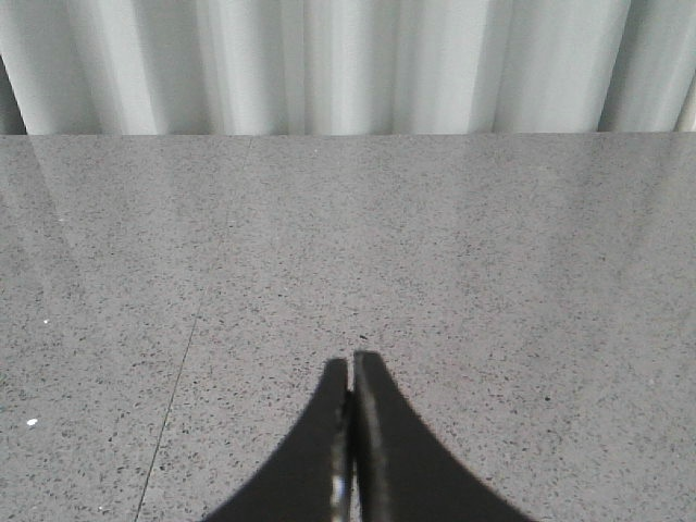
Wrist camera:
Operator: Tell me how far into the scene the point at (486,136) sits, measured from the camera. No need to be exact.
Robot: About 669 mm.
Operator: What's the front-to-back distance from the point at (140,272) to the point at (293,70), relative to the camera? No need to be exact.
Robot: About 211 mm.
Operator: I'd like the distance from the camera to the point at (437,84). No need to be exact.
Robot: About 659 mm.
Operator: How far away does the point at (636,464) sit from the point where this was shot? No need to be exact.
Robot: About 304 mm.
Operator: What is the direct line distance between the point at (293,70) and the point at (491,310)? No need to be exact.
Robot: About 400 mm.
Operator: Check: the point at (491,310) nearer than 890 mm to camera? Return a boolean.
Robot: True
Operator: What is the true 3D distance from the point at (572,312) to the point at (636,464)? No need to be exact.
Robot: About 126 mm.
